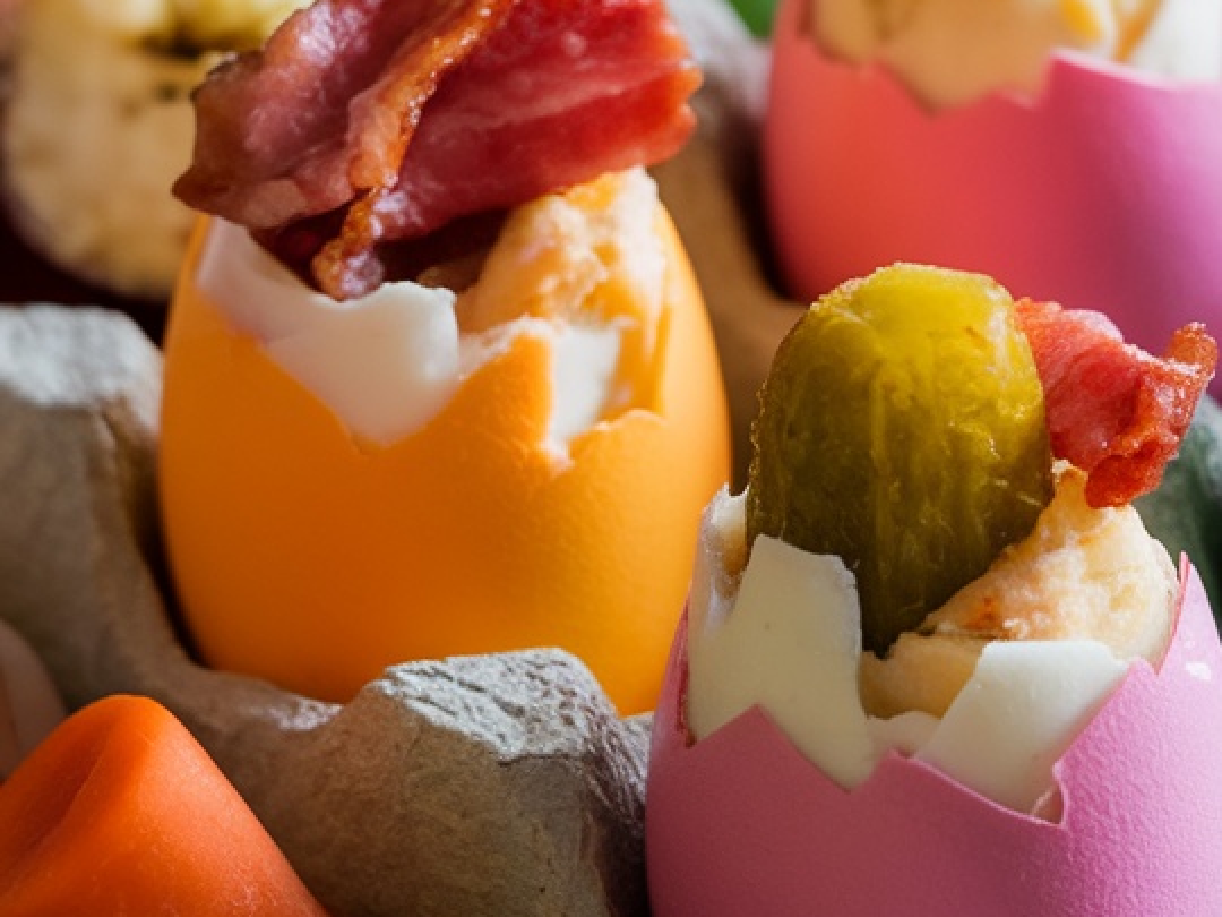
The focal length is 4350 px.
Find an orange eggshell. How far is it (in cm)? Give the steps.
Position in the image: (431, 512)
Endpoints: (164, 512), (723, 483)
Span in the image = √((723 − 164)² + (512 − 483)²) = 560 px
Real span ≈ 4.3 cm
Depth = focal length × real span ÷ span in the image = 4350 × 4.3 ÷ 560 = 33.4 cm
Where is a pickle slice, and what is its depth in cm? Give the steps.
Position in the image: (904, 438)
Endpoints: (872, 648), (926, 268)
Span in the image = √((926 − 872)² + (648 − 268)²) = 384 px
Real span ≈ 2.6 cm
Depth = focal length × real span ÷ span in the image = 4350 × 2.6 ÷ 384 = 29.5 cm
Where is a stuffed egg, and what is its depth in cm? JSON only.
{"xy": [960, 730], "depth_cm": 29.7}
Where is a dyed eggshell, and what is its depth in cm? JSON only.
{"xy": [974, 913], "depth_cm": 30.2}
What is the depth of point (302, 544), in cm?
33.9
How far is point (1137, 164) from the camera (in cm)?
35.6
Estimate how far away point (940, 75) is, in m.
0.358
